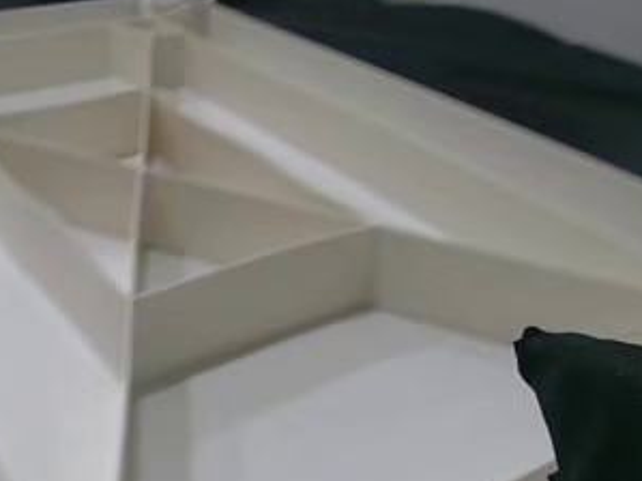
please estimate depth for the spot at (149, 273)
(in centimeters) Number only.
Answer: 31.8
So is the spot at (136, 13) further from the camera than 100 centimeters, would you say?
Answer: no
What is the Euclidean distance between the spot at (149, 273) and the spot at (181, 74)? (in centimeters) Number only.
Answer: 23.6
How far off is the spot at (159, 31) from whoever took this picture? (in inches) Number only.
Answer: 21.0
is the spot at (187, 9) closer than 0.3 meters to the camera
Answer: no
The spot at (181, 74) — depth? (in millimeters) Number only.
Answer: 525
